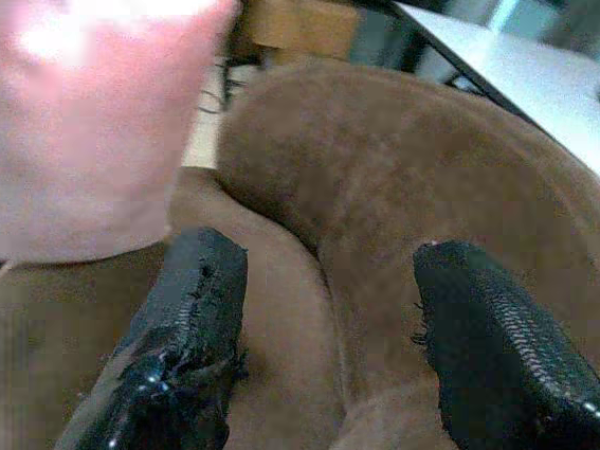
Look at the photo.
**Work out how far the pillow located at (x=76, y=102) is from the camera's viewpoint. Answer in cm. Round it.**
Around 34 cm.

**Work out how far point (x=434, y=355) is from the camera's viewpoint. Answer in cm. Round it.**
Around 9 cm.

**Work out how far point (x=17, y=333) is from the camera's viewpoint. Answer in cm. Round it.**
Around 53 cm.

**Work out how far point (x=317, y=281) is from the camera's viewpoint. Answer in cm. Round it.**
Around 75 cm.

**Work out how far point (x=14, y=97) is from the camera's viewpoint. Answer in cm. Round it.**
Around 32 cm.

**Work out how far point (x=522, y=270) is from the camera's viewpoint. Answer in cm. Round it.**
Around 45 cm.

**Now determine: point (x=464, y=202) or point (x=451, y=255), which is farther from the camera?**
Point (x=464, y=202).

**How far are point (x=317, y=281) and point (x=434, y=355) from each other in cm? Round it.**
Around 66 cm.

